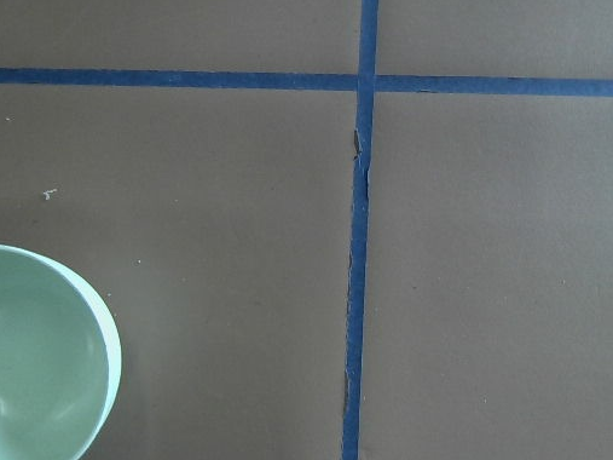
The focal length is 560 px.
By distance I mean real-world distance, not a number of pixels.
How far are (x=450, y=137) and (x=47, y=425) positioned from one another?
11.98 inches

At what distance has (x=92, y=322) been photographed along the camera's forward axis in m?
0.349

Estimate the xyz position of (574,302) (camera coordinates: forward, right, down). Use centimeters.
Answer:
(33.0, 16.2, 4.3)

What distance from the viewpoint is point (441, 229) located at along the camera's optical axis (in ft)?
1.110

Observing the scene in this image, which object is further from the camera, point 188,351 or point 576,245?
point 188,351

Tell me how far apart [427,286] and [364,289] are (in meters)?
0.038

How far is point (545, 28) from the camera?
1.090 ft

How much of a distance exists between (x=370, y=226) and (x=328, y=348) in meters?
0.080

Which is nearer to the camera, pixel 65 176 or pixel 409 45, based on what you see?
pixel 409 45

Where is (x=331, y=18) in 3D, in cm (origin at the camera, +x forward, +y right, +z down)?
(34.5, 1.6, -12.9)

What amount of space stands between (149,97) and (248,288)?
13.5cm

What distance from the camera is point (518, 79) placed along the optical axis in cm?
33.4

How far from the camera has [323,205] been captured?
345 mm

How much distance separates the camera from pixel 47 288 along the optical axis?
1.133 ft

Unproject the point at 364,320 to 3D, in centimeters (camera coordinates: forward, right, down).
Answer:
(34.3, 3.6, 5.6)

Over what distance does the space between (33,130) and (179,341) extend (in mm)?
164

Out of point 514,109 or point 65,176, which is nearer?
point 514,109

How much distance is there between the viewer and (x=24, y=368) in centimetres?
35.5

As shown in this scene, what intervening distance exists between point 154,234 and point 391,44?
188mm

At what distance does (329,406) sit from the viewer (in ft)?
1.132

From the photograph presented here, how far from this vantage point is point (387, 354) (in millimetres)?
341
